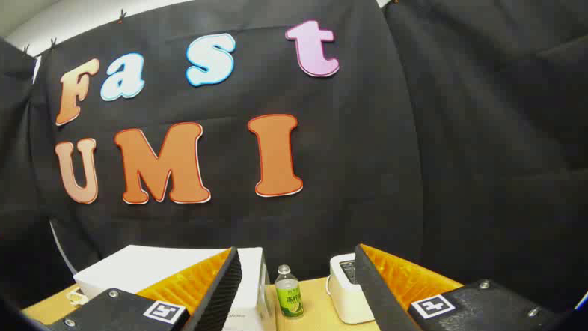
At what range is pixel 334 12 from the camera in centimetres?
80.9

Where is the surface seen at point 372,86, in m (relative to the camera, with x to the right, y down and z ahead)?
(0.302, -0.335, 0.829)

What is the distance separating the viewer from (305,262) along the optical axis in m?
0.807

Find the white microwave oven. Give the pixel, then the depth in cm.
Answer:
(242, 310), 30.7 cm

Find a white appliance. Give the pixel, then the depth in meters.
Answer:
[347,299], 0.455 meters

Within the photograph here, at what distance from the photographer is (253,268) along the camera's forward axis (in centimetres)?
47.3

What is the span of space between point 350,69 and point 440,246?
85.9 centimetres

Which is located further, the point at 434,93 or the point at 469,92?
the point at 434,93

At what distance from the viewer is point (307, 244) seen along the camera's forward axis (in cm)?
80.9

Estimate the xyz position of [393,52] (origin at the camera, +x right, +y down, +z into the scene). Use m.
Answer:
(0.421, -0.529, 0.838)

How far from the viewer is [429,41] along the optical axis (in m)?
0.725

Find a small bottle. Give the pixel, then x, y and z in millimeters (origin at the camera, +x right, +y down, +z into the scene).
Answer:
(288, 293), at (-13, 354, 509)

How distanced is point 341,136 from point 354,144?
5.9 cm

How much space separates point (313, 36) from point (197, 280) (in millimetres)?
936

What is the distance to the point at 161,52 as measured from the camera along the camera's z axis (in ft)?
2.394

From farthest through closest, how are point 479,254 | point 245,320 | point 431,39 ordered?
point 431,39, point 479,254, point 245,320

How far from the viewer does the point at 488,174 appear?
0.578m

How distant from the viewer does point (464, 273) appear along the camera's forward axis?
632 mm

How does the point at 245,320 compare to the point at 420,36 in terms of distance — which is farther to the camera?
the point at 420,36

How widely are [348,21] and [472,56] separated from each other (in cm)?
54.2
